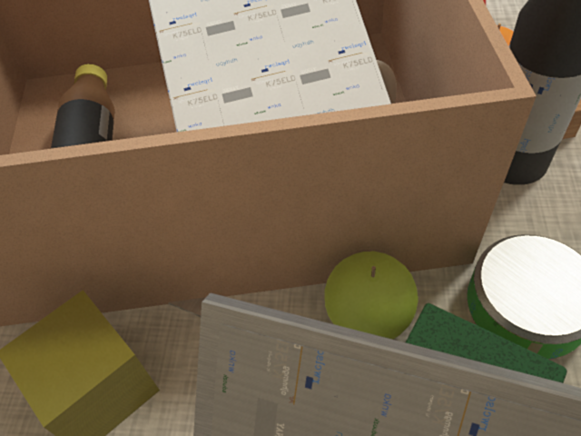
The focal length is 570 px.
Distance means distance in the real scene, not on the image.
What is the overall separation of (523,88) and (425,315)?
155 mm

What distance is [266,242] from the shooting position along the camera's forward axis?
38.5 cm

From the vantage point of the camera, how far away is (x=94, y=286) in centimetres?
40.5

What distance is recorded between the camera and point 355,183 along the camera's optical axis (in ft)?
1.14

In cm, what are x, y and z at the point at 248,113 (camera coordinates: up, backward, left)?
(7.1, -38.5, 2.9)

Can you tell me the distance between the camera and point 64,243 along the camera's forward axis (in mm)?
360

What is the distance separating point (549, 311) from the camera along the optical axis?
378mm

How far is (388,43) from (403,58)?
2.28 inches

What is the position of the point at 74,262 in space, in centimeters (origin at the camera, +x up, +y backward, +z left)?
(-2.9, -37.7, 14.4)

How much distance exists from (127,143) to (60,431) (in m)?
0.18

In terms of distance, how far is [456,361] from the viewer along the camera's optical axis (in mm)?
219

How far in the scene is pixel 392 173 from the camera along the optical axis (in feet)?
1.12

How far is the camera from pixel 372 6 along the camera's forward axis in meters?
0.58

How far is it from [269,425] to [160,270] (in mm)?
176

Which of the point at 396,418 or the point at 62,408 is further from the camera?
the point at 62,408

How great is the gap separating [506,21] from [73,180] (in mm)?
500

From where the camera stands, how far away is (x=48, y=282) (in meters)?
0.39

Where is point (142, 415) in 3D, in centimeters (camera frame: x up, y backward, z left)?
(-13.5, -38.8, 10.1)

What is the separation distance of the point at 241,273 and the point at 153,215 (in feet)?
0.30
